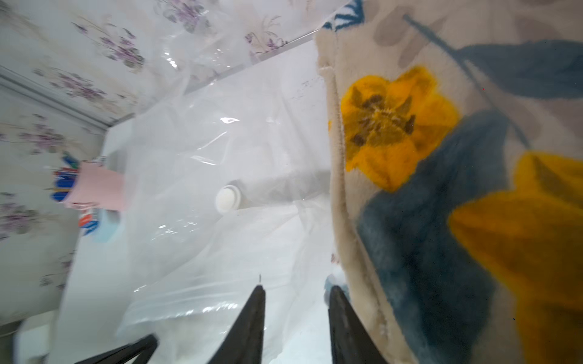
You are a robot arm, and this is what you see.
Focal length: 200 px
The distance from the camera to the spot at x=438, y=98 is 12.2 centimetres.
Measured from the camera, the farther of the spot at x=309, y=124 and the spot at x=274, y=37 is the spot at x=274, y=37.
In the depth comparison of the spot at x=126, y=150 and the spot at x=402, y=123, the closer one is the spot at x=402, y=123.
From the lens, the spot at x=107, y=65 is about 51.5 centimetres away.
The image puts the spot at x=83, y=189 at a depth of 43.7 centimetres.
